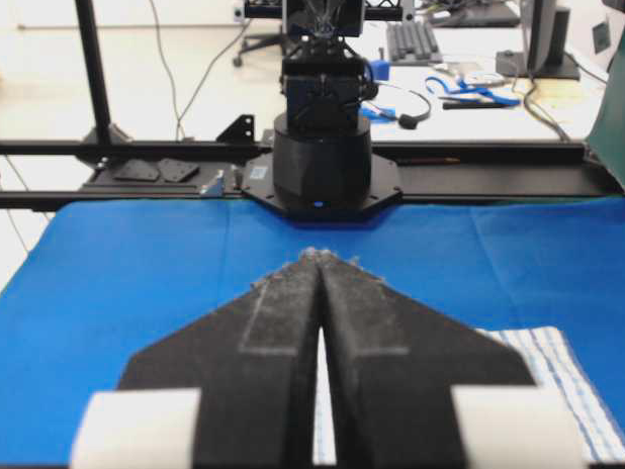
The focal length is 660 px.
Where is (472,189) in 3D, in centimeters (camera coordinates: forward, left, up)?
(68.6, -16.7, 4.7)

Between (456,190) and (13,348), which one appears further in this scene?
(456,190)

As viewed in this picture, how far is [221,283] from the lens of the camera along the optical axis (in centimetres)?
54.4

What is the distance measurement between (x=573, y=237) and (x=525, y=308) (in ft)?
0.428

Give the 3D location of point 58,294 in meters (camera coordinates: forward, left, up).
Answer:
(0.532, 0.206, -0.049)

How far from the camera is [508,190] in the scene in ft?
2.246

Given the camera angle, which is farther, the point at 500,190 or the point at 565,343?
the point at 500,190

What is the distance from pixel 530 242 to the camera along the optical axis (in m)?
0.591

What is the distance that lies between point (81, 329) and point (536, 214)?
0.425 meters

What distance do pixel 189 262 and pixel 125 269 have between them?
5.4 centimetres

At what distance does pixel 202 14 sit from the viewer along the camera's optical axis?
12.051 feet

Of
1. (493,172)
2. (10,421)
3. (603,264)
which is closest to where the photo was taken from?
(10,421)

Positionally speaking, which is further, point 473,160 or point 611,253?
point 473,160

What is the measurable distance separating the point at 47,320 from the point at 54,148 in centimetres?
34.8

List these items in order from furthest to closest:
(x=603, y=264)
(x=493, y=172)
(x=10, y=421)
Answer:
(x=493, y=172) > (x=603, y=264) > (x=10, y=421)

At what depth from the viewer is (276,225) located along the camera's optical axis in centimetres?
62.2

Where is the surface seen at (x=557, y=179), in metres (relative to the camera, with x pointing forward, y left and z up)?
(0.710, -0.264, 0.059)

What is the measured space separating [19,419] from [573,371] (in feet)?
1.204

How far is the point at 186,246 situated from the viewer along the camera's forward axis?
23.41 inches

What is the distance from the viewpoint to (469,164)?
0.745 meters

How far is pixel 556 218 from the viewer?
0.627 meters

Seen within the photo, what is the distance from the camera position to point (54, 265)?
0.569 m

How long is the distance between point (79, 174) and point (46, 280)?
0.327m
